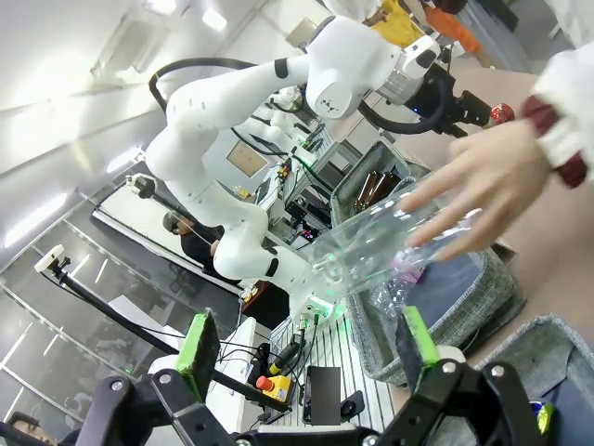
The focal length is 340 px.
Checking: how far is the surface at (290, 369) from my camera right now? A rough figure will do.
The depth is 3 feet.
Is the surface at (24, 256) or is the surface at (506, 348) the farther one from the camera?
That's the surface at (24, 256).
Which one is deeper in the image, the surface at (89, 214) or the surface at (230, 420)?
My answer is the surface at (89, 214).
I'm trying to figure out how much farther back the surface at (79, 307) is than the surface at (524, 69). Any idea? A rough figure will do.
Around 5 feet deeper.
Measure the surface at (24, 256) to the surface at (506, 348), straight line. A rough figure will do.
I'd say 14 feet.
